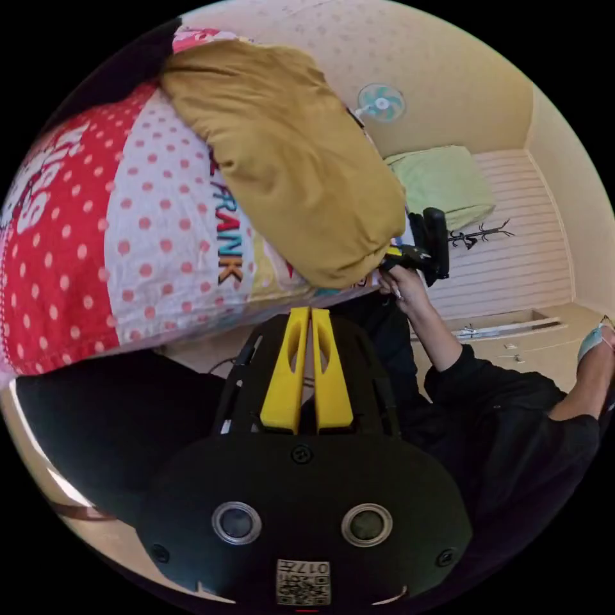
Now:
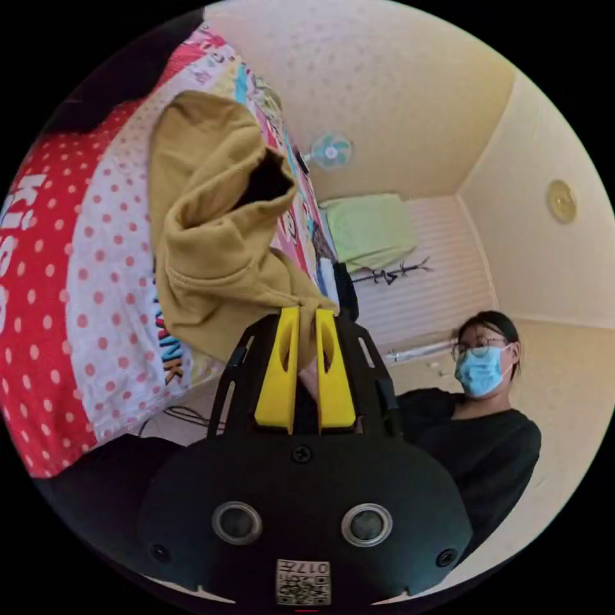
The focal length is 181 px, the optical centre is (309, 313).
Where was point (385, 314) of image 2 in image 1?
[464, 281]
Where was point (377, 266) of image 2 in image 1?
[455, 227]
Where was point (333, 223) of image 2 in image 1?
[402, 179]
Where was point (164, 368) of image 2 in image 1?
[220, 263]
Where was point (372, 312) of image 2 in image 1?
[452, 280]
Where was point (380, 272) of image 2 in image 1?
[459, 234]
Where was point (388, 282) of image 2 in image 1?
[468, 246]
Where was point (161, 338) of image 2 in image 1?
[219, 231]
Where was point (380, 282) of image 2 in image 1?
[459, 245]
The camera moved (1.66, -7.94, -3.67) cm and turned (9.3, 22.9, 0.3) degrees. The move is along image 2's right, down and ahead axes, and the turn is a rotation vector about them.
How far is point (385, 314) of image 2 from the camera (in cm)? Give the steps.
In image 1: (464, 281)
Lens distortion: too large to triangulate
Depth by eye ≈ 278.1 cm
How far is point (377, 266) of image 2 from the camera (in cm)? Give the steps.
In image 1: (455, 227)
Lens distortion: too large to triangulate
Depth by eye ≈ 254.5 cm
